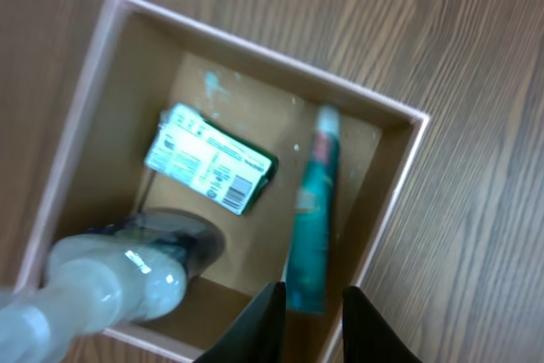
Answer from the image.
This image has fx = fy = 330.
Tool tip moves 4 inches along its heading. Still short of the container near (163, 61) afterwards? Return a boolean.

true

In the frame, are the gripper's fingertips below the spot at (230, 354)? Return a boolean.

false

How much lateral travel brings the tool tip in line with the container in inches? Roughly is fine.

4 inches to the left

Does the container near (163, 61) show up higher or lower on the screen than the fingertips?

higher

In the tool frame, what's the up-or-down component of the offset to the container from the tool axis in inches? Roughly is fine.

2 inches up

